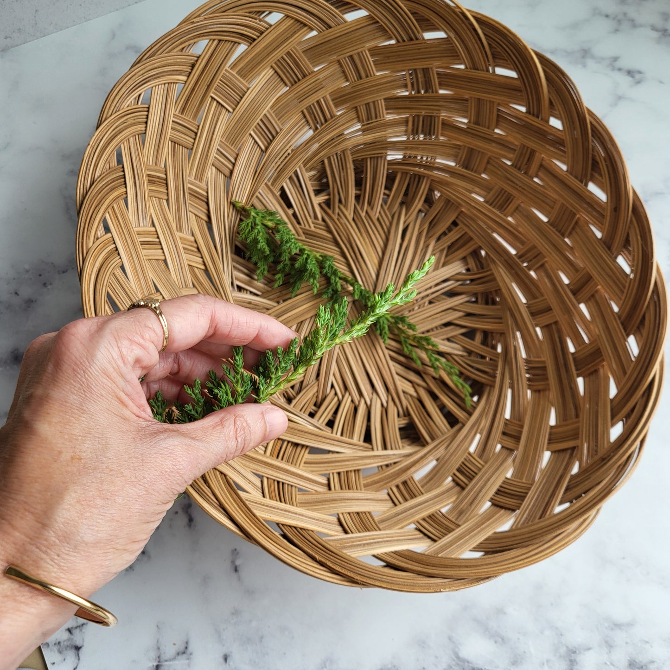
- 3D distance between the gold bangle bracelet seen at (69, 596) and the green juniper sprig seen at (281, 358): 0.13m
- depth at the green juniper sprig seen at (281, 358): 0.40m
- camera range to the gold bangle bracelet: 0.36m
